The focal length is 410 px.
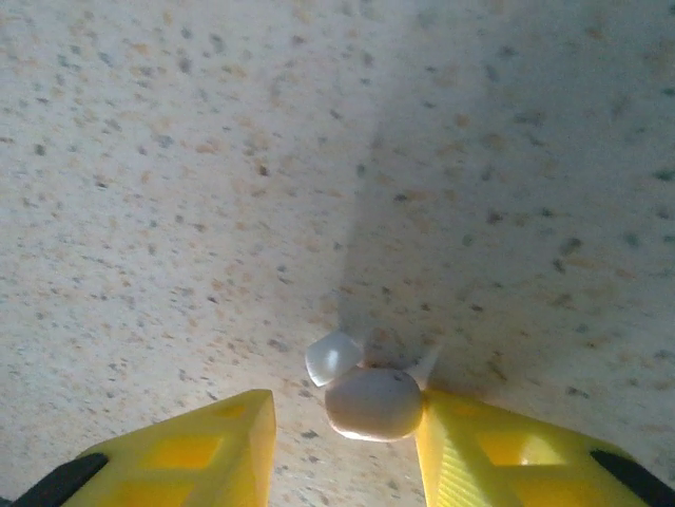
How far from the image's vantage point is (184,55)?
0.084 m

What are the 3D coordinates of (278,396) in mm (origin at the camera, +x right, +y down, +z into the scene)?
(-16, 37, 111)

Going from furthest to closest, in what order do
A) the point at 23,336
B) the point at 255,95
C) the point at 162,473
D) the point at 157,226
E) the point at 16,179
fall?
the point at 23,336 > the point at 16,179 > the point at 157,226 > the point at 255,95 > the point at 162,473

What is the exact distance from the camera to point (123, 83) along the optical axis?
0.307 ft

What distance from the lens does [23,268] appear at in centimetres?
14.6

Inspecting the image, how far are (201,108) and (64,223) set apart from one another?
70mm

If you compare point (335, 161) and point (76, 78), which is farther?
point (76, 78)

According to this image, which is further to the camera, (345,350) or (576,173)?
(345,350)

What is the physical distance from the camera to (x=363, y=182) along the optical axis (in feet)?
0.254

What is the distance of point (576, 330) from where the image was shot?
0.070 m

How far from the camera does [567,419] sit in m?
0.077

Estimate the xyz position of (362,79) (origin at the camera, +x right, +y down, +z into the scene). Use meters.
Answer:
(0.004, -0.030, 0.070)

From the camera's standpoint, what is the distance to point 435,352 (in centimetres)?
8.5

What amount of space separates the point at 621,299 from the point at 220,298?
86mm

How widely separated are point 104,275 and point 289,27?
0.310ft

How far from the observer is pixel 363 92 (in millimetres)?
71

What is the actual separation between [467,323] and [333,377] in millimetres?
32

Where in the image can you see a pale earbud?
(371,405)
